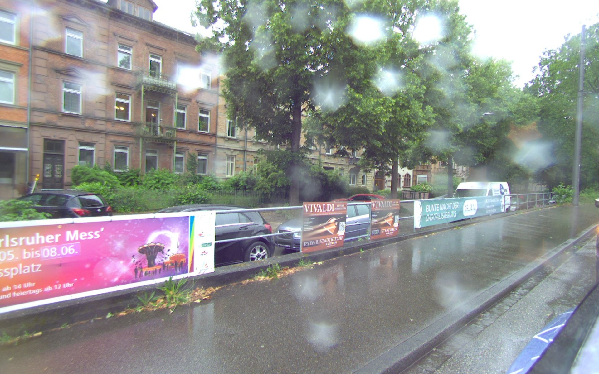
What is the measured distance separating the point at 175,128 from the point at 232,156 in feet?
19.2

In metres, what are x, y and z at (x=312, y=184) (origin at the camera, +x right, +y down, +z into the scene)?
(1.43, 0.05, 25.61)

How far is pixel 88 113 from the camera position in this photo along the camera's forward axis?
68.8ft

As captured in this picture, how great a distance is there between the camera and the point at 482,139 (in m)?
27.4

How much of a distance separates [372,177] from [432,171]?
18.9m

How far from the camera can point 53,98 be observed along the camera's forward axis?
1971cm

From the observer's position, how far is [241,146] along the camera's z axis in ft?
95.9

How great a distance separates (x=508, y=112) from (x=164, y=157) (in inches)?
1149

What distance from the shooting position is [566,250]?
6940 mm

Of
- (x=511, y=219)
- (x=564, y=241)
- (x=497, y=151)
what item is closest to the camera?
(x=564, y=241)

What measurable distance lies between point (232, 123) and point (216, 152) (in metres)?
10.9

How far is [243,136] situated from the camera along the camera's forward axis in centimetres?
2938

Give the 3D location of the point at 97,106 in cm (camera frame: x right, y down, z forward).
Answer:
(-1363, -510, 2128)

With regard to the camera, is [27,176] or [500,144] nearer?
[27,176]

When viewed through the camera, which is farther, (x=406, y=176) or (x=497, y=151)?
(x=406, y=176)

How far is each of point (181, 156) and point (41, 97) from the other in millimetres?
9512

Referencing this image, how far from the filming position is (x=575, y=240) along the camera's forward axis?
316 inches

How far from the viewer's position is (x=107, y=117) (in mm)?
21792

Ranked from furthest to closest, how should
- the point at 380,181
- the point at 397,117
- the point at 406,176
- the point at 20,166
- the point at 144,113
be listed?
the point at 406,176, the point at 380,181, the point at 144,113, the point at 20,166, the point at 397,117

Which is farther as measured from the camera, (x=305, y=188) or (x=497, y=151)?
(x=497, y=151)

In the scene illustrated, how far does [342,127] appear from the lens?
13.1m

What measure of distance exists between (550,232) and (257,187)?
17.1 m

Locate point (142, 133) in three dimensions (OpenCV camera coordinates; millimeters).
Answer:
(-11268, -3526, 22752)
